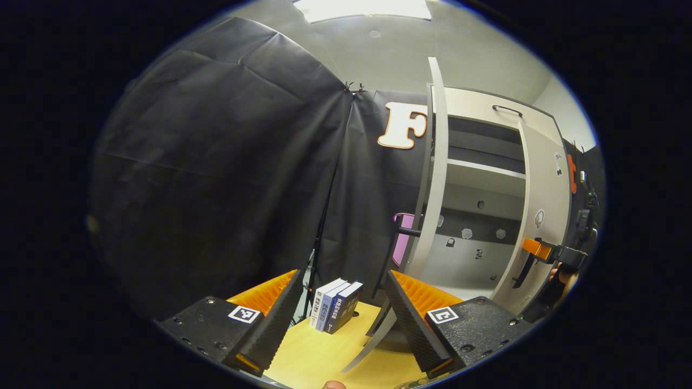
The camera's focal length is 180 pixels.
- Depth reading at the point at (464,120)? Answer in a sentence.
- Its depth is about 36.6 centimeters.
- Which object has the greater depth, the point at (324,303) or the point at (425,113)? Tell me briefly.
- the point at (425,113)
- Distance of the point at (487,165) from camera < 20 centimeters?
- no
